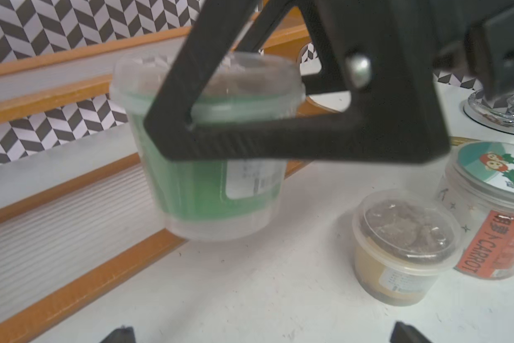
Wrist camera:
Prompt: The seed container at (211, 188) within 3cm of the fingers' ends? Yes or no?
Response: no

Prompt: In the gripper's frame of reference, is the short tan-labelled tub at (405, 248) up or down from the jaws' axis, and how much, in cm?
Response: Shift 5.1cm down.

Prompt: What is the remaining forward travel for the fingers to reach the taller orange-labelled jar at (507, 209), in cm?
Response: 11.0cm or so.

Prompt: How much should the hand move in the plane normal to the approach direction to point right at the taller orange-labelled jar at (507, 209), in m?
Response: Move the gripper 0.196m right and 0.029m down.

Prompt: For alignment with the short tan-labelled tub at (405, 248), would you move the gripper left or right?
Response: For the short tan-labelled tub at (405, 248), it's right.

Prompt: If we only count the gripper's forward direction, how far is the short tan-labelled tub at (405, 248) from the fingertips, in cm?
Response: 9.5cm.

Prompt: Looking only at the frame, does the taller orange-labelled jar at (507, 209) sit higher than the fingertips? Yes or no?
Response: Yes.

